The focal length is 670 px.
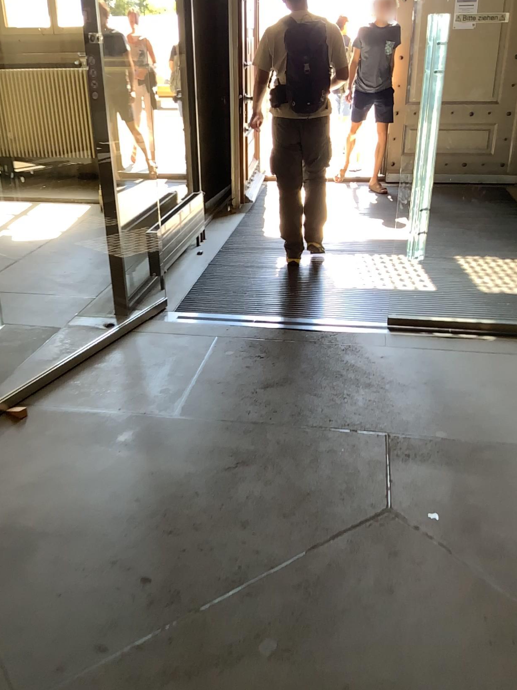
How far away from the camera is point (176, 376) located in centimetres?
316

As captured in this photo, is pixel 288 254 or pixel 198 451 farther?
pixel 288 254

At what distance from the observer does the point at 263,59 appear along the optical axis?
4193mm

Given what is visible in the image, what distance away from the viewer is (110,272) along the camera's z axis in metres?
3.74

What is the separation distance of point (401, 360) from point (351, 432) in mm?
720

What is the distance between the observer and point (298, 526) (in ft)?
7.18

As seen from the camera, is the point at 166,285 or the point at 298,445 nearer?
the point at 298,445

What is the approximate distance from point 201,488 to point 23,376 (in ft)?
4.06

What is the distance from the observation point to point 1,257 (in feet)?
15.2

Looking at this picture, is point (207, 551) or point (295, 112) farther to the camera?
point (295, 112)

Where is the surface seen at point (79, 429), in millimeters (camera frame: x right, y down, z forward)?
(-741, 348, 2738)

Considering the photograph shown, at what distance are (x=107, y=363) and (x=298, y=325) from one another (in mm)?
1062

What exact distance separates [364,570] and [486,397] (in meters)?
1.23

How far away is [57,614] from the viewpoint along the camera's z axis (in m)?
1.85

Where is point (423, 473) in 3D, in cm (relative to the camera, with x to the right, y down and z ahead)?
(60, 47, 245)

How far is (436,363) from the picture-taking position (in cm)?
324

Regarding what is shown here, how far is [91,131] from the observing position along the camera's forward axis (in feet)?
11.5

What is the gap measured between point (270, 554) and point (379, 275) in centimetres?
272

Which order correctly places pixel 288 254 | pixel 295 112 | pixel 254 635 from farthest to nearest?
pixel 288 254, pixel 295 112, pixel 254 635

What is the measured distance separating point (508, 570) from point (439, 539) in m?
0.22

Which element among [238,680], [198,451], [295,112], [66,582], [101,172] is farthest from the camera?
[295,112]

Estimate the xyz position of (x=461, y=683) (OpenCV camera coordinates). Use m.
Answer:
(0.50, 0.83, 1.66)

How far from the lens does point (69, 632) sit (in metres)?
1.79
